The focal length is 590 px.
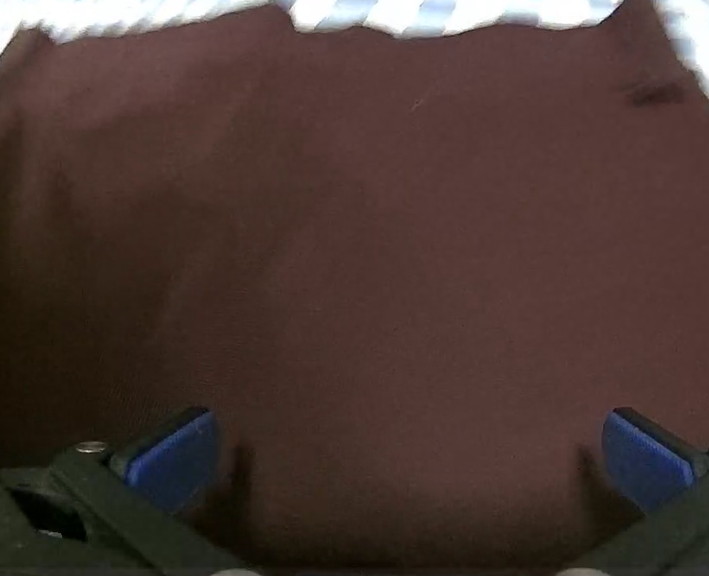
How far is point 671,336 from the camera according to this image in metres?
0.224

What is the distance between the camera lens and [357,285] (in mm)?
245

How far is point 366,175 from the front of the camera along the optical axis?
0.932 ft

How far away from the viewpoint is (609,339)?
22.5 cm

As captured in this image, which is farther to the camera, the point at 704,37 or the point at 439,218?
the point at 704,37

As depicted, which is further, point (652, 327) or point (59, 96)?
point (59, 96)

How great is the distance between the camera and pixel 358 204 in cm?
27.3

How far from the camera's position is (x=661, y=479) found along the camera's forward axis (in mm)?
97

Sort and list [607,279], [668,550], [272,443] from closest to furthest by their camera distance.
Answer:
[668,550] → [272,443] → [607,279]

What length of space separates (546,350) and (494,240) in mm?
60

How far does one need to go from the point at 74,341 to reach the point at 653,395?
23.8 centimetres

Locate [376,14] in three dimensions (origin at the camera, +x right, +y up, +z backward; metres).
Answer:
(0.013, 0.200, -0.404)

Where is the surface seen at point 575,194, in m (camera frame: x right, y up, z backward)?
(0.107, 0.046, -0.274)

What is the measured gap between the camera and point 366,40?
0.363 metres

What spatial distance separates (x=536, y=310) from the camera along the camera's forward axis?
0.773 ft

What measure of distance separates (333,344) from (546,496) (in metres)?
0.097

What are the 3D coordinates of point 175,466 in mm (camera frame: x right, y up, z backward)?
(-36, -35, -110)

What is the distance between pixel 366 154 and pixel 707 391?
19.5cm

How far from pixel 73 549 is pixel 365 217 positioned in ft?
0.722

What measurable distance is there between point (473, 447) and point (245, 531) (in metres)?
0.083

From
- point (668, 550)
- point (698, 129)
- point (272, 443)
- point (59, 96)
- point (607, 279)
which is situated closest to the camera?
point (668, 550)

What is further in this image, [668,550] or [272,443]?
[272,443]

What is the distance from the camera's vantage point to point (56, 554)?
0.059m
